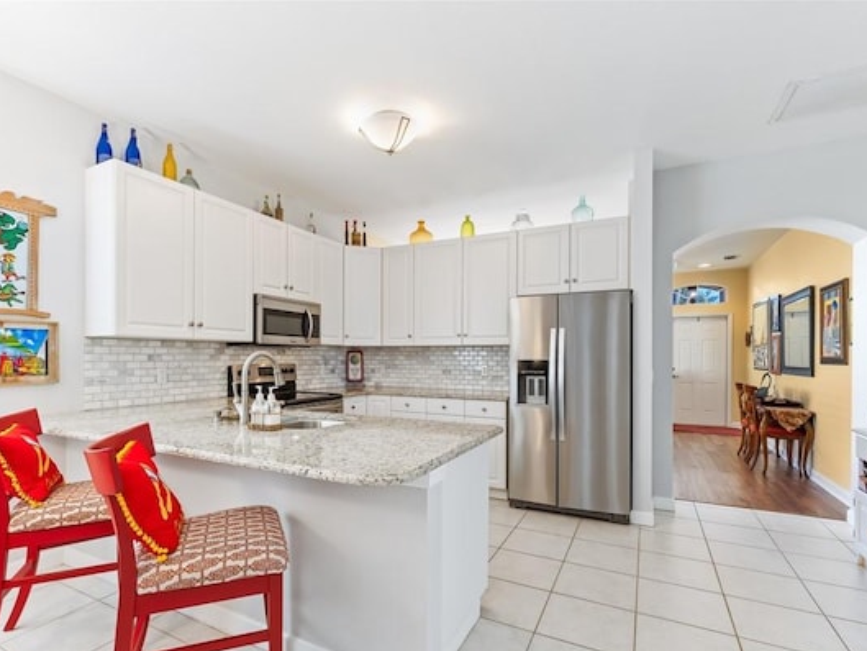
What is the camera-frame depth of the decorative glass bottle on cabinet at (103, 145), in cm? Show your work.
Edge pixels: (104, 122), (104, 161)
True size across the view ≈ 22.4 cm
Apparent size = 161 − 122 = 39 px
Focal length ≈ 460 px
Distance from the camera = focal length × true size ÷ apparent size = 460 × 22.4 ÷ 39 = 264.2 cm
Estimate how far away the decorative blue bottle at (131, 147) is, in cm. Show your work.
Edge pixels: (130, 128), (137, 166)
True size across the view ≈ 23.1 cm
Apparent size = √((137 − 130)² + (166 − 128)²) = 39 px
Distance from the camera = focal length × true size ÷ apparent size = 460 × 23.1 ÷ 39 = 272.5 cm
